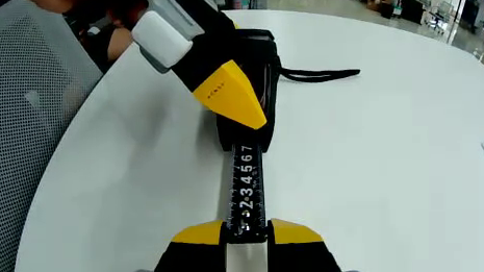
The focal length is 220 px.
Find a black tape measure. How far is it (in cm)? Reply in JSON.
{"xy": [247, 221], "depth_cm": 11.3}
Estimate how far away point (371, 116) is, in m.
0.225
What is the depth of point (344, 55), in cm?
33.1
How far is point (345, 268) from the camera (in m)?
0.113
